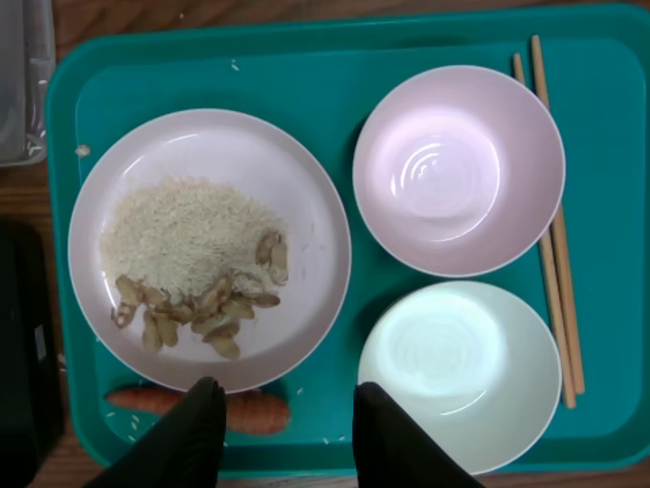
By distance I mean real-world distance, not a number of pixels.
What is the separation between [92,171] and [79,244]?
5.1 cm

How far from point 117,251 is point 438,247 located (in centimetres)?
21.7

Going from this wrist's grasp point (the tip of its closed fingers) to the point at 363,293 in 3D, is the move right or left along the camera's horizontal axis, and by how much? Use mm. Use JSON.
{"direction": "right", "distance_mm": 35}

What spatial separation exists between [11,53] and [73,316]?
0.18 meters

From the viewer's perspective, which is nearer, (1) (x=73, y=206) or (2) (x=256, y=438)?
(1) (x=73, y=206)

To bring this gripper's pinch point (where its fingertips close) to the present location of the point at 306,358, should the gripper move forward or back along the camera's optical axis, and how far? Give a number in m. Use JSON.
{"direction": "forward", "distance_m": 0.196}

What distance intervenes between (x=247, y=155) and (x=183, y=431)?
24.4cm

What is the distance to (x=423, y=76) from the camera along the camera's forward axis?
25.6cm

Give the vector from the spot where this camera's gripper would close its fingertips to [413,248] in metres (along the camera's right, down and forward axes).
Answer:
(0.065, -0.031, 0.192)

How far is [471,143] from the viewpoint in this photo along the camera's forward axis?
298 mm

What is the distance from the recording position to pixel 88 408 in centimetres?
30.1

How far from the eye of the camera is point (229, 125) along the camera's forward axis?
282 mm

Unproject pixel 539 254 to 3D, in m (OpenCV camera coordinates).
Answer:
(0.145, 0.007, 0.311)

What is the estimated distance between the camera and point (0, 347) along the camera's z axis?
0.985 ft

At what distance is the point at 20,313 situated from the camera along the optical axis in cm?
26.6

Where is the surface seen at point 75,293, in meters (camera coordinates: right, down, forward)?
(-0.174, 0.034, 0.292)

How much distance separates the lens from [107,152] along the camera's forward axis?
274 mm

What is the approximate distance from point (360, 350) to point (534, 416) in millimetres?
113

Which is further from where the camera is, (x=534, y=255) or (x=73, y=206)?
(x=534, y=255)

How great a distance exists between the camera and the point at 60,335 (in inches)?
11.95

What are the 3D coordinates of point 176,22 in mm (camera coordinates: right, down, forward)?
(-101, -151, 291)

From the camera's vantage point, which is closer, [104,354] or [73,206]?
[73,206]

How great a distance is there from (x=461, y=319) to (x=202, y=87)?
23.6 cm

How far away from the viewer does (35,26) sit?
0.925 ft

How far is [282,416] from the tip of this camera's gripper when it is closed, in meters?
0.22
